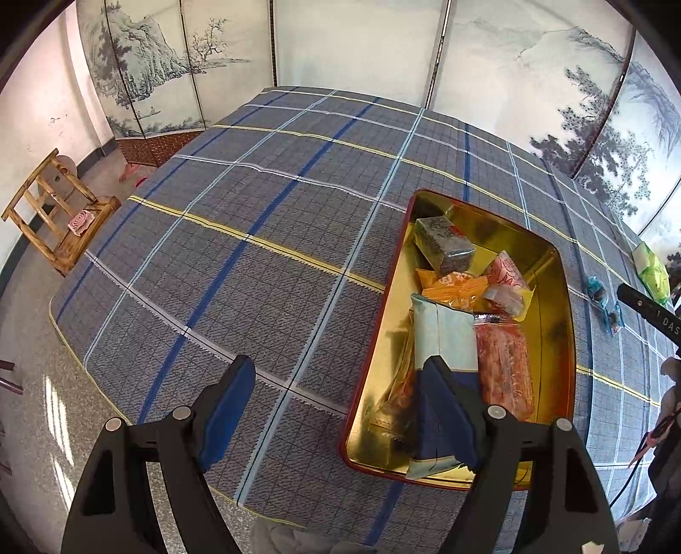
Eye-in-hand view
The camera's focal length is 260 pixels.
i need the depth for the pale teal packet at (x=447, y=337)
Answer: 167 millimetres
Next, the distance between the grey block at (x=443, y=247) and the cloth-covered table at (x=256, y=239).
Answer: 176 millimetres
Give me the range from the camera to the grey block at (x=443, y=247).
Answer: 205 millimetres
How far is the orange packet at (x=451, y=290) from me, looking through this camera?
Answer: 191 millimetres
